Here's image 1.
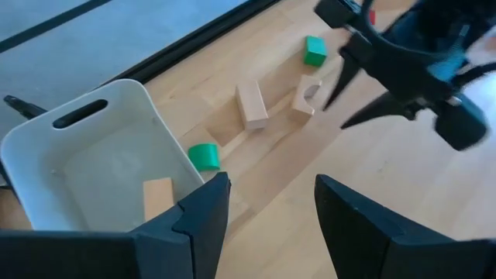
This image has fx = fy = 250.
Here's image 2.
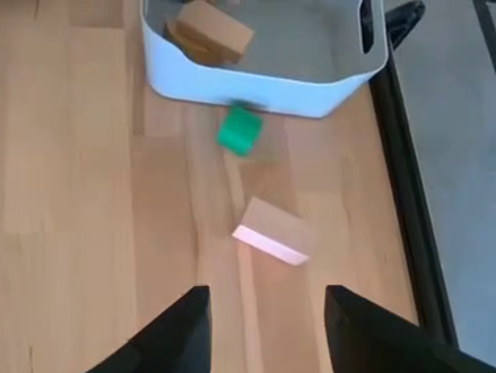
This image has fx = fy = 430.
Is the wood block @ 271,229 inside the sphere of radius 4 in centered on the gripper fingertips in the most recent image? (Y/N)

N.

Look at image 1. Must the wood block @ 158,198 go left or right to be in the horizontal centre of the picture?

right

